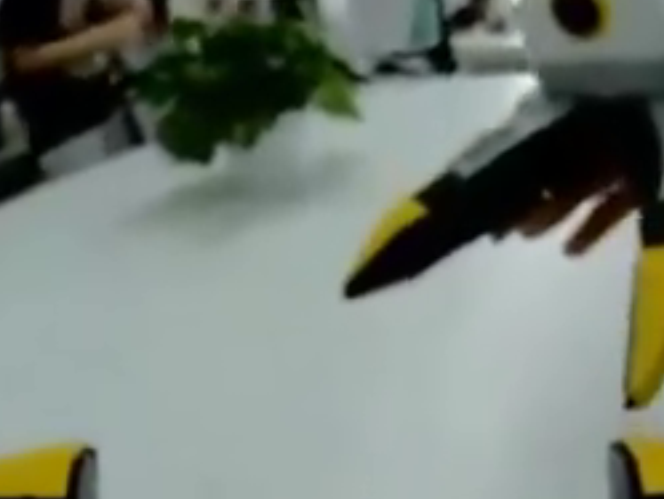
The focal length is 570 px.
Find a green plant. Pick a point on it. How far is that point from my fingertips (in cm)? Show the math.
Where the fingertips would meet: pixel (357, 453), depth ≈ 11.6 cm
Green plant: pixel (220, 84), depth ≈ 81.8 cm
Ahead = object depth - fingertip depth = 81.8 - 11.6 = 70.2 cm
Right of the fingertips ≈ -18.2 cm
Down from the fingertips ≈ -21.2 cm
Distance = √(ahead² + right² + down²) = √(70.2² + (-18.2)² + (-21.2)²) = 75.6 cm
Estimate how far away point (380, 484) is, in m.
0.32
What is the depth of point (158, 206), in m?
0.91
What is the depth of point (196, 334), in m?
0.52
